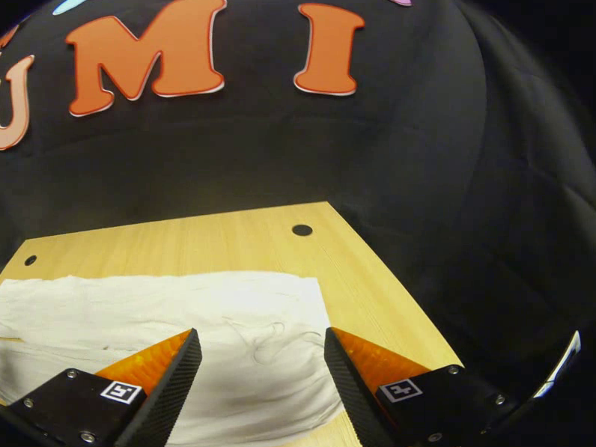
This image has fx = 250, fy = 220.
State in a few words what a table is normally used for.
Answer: Putting or working on things
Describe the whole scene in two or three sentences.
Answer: A piece of white fabric lies on a light wooden table, with the two fingers of a gripper reaching in from the bottom of the view. Behind the table hangs a dark cloth backdrop decorated with large letters, including an M and an I.
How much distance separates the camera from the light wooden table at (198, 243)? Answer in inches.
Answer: 20.3 inches.
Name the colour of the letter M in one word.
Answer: Orange
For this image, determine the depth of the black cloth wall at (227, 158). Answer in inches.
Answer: 21.8 inches.
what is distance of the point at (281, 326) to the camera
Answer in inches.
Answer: 13.3 inches.
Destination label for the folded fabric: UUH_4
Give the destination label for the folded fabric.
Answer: The destination label for the folded fabric is UUH_4.
